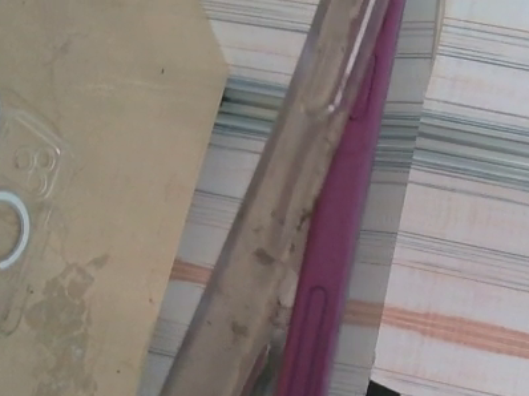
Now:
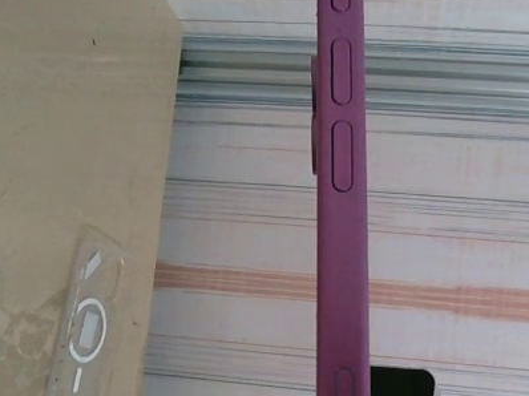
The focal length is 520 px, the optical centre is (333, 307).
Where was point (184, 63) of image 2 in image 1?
[224, 98]
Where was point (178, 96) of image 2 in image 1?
[216, 124]
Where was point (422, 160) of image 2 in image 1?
[410, 203]
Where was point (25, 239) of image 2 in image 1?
[88, 208]
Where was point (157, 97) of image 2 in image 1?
[200, 121]
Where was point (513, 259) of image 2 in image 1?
[476, 296]
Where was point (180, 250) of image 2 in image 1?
[195, 250]
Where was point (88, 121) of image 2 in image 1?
[147, 129]
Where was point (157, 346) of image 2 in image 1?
[163, 329]
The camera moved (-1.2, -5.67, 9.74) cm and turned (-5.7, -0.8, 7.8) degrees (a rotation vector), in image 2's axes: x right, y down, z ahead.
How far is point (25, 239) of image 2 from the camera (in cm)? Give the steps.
Match in image 1: (88, 208)
Lens distortion: small
Corrected for the turn = (88, 208) rotated by (5.7, 0.8, -7.8) degrees = (77, 189)
Parallax in x = 77 - 25 = 52 px
Pixels from centre = 77 - 333 = -256 px
Depth = (focal length · move right - pixels from centre · move ahead) / parallax = (520 · (-1.2) - (-256) · 9.74) / 52 = (-624 - (-2493.44)) / 52 = 1869.44 / 52 = 36.0 cm
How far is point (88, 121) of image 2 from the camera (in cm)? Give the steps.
Match in image 1: (147, 129)
Lens distortion: small
Corrected for the turn = (147, 129) rotated by (5.7, 0.8, -7.8) degrees = (122, 98)
Parallax in x = 122 - 88 = 34 px
Pixels from centre = 122 - 333 = -211 px
Depth = (focal length · move right - pixels from centre · move ahead) / parallax = (520 · (-1.2) - (-211) · 9.74) / 34 = (-624 - (-2055.14)) / 34 = 1431.14 / 34 = 42.1 cm
